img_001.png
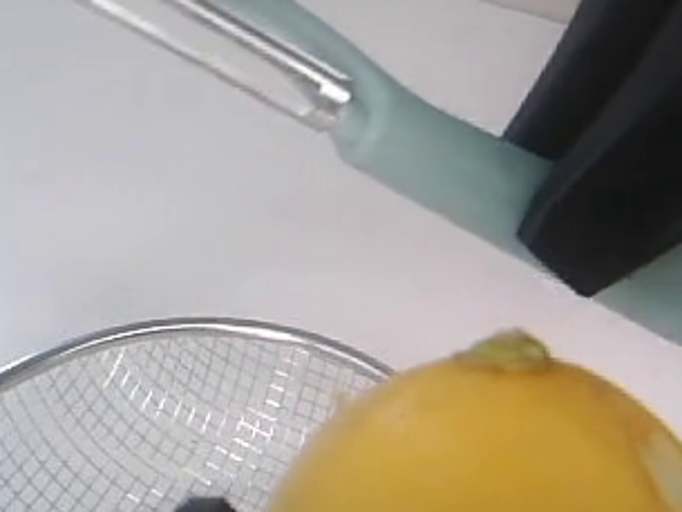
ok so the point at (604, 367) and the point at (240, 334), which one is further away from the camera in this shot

The point at (604, 367).

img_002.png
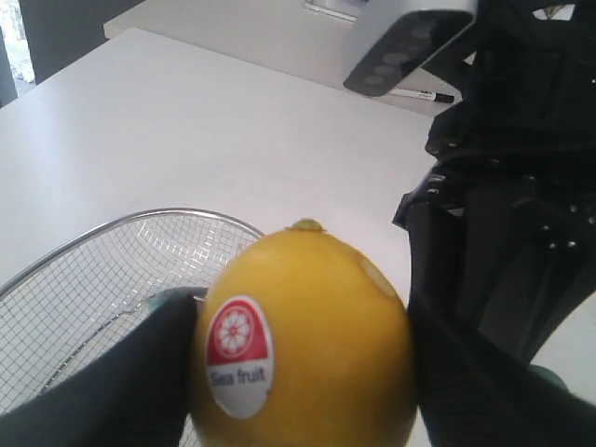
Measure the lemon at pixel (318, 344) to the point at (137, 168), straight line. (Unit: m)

0.50 m.

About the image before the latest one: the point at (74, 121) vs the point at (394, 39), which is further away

The point at (394, 39).

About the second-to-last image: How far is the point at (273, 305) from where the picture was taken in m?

0.53 m.

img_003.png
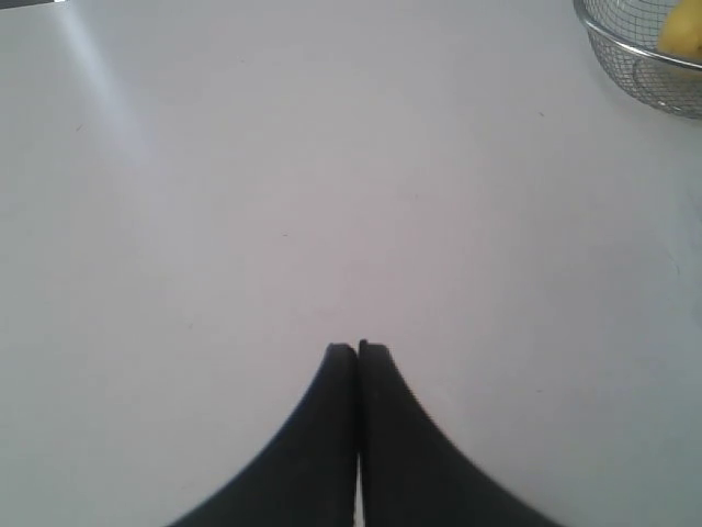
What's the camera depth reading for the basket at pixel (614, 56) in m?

0.35 m.

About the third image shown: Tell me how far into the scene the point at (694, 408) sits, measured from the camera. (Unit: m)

0.22 m.

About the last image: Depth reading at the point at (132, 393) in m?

0.26 m.

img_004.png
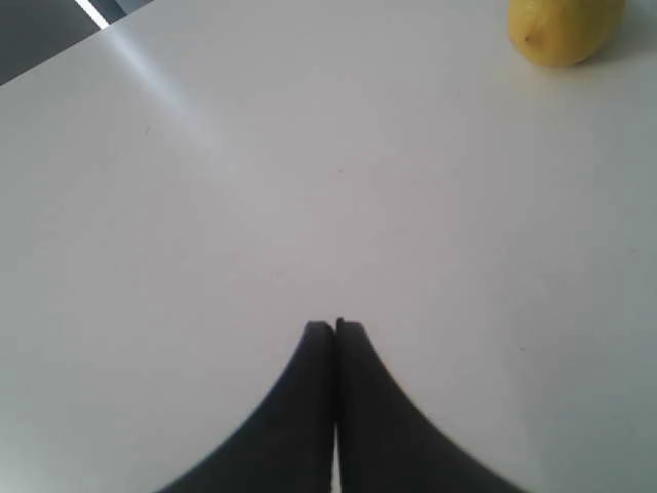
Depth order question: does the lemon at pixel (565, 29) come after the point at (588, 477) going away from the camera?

Yes.

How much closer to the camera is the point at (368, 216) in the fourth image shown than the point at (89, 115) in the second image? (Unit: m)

0.33 m.

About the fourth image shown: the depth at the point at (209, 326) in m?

0.29 m.

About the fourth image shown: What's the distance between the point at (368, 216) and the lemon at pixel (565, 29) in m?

0.14 m.

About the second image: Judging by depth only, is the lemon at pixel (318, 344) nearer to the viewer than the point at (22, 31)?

Yes.

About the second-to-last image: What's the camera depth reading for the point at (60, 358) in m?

0.28 m.

